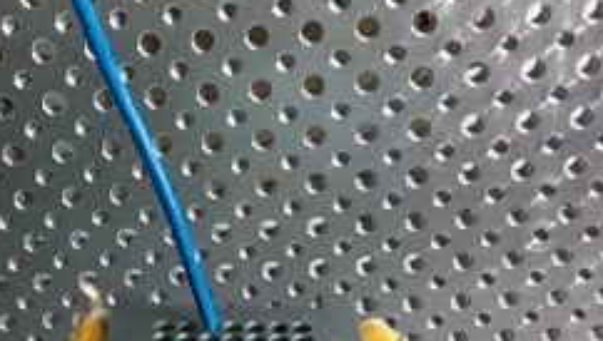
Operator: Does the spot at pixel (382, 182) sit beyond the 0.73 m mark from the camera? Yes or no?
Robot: no
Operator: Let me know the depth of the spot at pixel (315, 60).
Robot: 0.285 m
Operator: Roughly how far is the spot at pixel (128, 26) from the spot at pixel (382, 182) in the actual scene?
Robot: 0.116 m
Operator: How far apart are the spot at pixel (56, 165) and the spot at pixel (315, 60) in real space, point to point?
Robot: 0.111 m
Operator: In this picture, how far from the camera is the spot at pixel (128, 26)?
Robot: 0.276 m
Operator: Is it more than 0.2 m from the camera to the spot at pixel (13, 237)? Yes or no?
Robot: yes
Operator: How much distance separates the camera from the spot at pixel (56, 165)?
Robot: 0.295 m
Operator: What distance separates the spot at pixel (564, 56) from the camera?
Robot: 0.290 m
